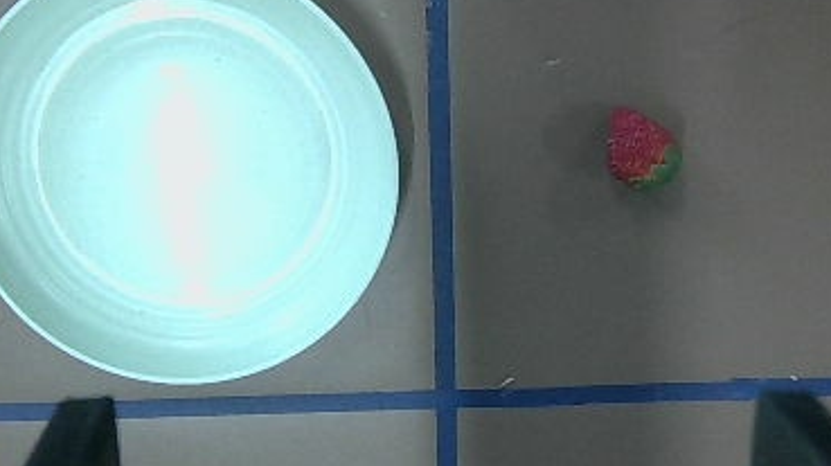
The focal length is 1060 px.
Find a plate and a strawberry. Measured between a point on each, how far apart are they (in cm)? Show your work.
Plate: at (176, 163), depth: about 47.9 cm
Strawberry: at (642, 147), depth: about 45.2 cm
Offset in the image plane: about 20.4 cm
Depth offset = 47.9 - 45.2 = 2.7 cm
Distance = sqrt(offset in the image plane^2 + depth offset^2) = sqrt(20.4^2 + 2.7^2) = 20.6 cm
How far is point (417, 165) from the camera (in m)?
0.48
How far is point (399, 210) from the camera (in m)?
0.49
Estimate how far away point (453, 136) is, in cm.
48.0
